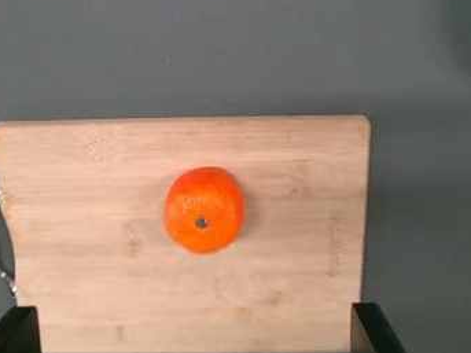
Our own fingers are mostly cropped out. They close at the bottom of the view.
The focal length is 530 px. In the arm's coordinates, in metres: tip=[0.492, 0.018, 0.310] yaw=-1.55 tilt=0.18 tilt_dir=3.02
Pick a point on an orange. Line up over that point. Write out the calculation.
Orange: at (203, 209)
Spot straight below the gripper: (227, 112)
Error right in the image ≈ -0.018 m
Error up in the image ≈ -0.064 m
Image right, in the arm's axes = (cos(yaw), sin(yaw)) = (cos(-1.55), sin(-1.55)) = (0.021, -1.000)
Image up, in the arm's axes = (-sin(yaw), cos(yaw)) = (1.000, 0.021)
Move = error right × image right + error up × image up = -0.018 × (0.021, -1.000) + (-0.064) × (1.000, 0.021) = (-0.064, 0.017) m
Target = tip + move = (0.492, 0.018) + (-0.064, 0.017) = (0.428, 0.035) m
Length of the move = √((-0.064)² + 0.017²) = 0.066 m
Lined up already (within 0.02 m)? 0.066 ≥ 0.02, so no
